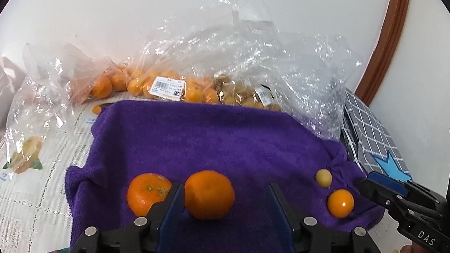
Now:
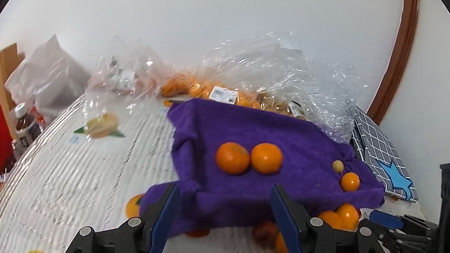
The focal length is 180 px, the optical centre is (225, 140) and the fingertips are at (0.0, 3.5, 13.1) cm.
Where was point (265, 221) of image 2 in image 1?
out of view
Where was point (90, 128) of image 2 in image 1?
[12, 162]
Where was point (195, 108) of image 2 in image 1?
[114, 118]
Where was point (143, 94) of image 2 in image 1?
[70, 102]
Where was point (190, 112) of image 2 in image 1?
[102, 126]
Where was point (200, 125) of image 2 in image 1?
[122, 141]
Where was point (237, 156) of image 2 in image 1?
[153, 198]
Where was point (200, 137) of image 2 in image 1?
[115, 163]
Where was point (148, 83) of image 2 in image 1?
[74, 88]
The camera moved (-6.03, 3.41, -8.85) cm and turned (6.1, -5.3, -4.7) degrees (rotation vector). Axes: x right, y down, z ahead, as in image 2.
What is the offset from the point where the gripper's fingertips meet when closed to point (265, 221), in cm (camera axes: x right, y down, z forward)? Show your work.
Same point in image 1: out of view, so can't triangulate
Depth ≈ 16.2 cm
Right of the camera ≈ 3.9 cm
Down from the camera ≈ 8.0 cm
Offset = (right, down, depth) - fingertips = (3.9, 8.0, 16.2) - (0.0, 3.5, 13.1) = (3.9, 4.5, 3.1) cm
Between the fingers? no
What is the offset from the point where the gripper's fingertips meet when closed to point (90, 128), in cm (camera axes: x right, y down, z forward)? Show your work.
Same point in image 1: (12, 162)
Lens distortion: too large to triangulate
Depth ≈ 20.4 cm
Right of the camera ≈ -19.6 cm
Down from the camera ≈ -1.7 cm
Offset = (right, down, depth) - fingertips = (-19.6, -1.7, 20.4) - (0.0, 3.5, 13.1) = (-19.6, -5.2, 7.3) cm
Between the fingers? no
